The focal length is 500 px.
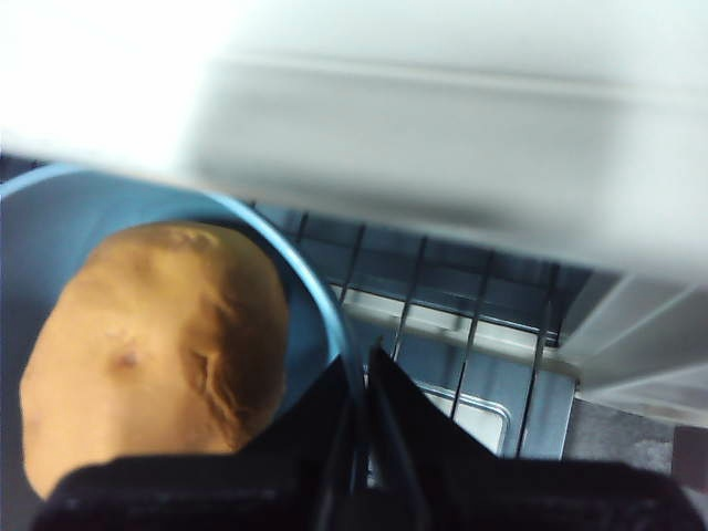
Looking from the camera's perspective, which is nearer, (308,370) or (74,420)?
(74,420)

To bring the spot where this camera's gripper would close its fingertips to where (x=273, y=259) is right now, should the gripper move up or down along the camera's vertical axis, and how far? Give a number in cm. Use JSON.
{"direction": "up", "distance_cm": 2.7}

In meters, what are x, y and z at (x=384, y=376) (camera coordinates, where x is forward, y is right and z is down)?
(0.111, 0.005, 0.025)

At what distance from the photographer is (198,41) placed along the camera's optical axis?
0.197ft

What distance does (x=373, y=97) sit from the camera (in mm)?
53

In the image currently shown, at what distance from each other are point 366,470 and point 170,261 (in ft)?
0.219

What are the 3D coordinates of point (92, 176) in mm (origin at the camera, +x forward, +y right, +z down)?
(133, -72, -23)

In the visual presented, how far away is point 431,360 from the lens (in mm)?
242

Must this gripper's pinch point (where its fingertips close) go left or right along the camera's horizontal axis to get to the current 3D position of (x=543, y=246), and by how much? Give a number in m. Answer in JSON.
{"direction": "right", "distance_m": 0.017}

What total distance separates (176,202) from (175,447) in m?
0.068

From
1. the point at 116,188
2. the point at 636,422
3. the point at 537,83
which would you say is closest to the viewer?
the point at 537,83

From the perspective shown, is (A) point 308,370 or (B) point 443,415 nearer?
(B) point 443,415

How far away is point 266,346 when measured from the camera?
0.126 m

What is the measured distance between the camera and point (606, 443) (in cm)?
21.7

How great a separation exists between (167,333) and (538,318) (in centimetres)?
17.5

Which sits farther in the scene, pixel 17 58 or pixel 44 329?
pixel 44 329

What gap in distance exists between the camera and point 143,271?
113mm

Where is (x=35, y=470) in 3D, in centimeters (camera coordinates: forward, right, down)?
(10.8, -7.1, 4.5)

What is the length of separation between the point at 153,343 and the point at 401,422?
0.056 m

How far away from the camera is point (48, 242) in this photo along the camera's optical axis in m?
0.140

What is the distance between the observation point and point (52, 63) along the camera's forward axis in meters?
0.066

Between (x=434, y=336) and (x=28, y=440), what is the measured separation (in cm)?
17.2

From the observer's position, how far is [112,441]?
0.104 meters

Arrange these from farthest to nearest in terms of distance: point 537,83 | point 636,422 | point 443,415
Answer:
point 636,422, point 443,415, point 537,83

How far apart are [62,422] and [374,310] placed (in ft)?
0.531

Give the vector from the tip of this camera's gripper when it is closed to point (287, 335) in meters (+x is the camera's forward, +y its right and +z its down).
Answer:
(0.003, -0.021, -0.006)

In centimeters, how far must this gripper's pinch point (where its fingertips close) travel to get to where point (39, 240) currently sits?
9.5
